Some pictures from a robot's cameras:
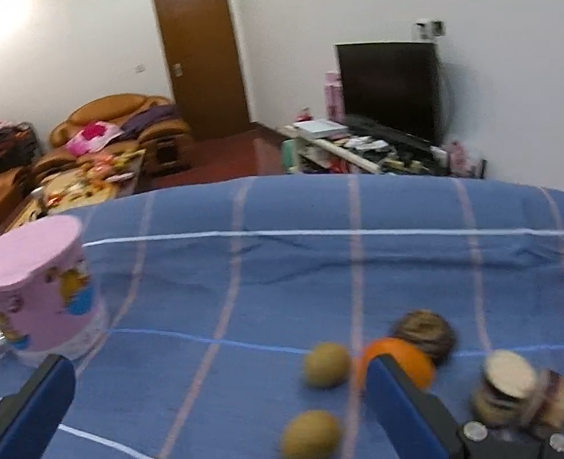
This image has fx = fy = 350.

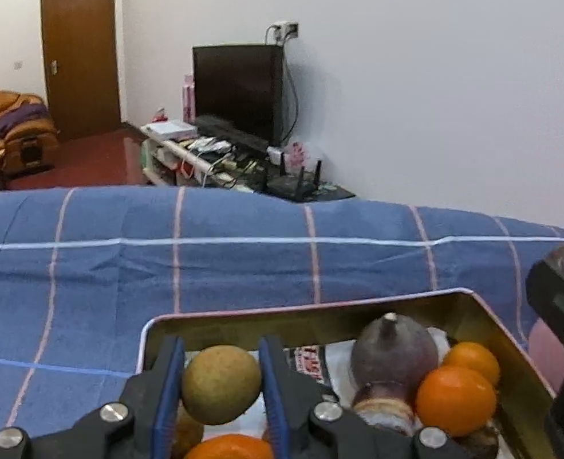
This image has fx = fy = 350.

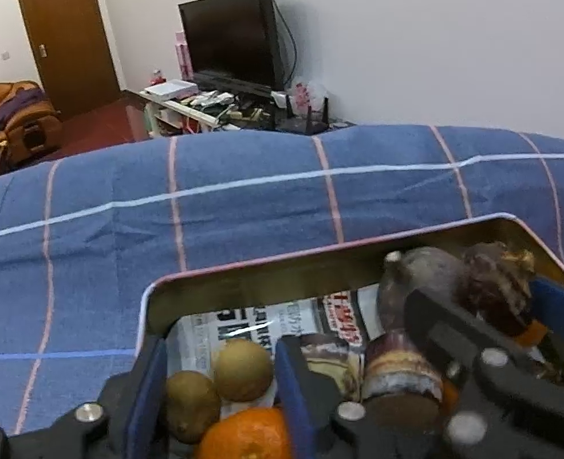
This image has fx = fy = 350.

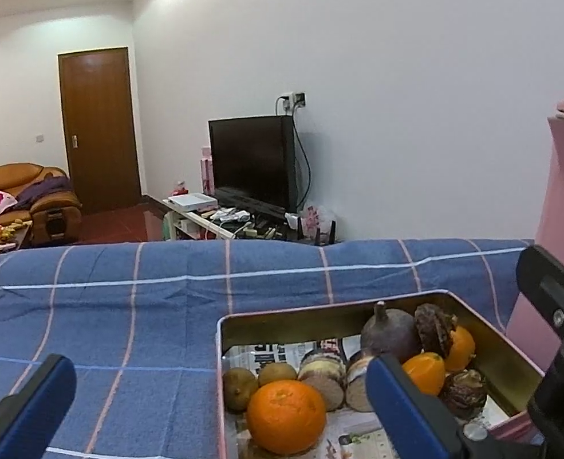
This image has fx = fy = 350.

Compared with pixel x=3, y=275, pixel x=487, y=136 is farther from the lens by 65 centimetres.
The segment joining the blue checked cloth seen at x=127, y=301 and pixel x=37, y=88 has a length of 431 centimetres.
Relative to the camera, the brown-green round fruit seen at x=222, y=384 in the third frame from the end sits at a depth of 9 centimetres.
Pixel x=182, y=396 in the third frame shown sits 12 centimetres from the camera.
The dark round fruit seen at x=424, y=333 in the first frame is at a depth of 18 centimetres.
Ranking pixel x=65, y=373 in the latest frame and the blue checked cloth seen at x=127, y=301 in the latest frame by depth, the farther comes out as the blue checked cloth seen at x=127, y=301 in the latest frame.
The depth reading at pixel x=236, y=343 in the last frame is 26 centimetres.
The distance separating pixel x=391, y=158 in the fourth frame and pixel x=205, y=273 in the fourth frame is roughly 114 centimetres.
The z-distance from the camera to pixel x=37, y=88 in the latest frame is 316 centimetres.
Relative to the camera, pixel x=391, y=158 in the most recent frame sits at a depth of 129 centimetres.
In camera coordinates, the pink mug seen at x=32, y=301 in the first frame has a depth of 17 centimetres.
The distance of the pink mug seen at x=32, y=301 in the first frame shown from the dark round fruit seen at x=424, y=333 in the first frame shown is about 24 centimetres.
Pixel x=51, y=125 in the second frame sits 260 centimetres from the camera.
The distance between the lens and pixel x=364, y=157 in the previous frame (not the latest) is 21 centimetres.
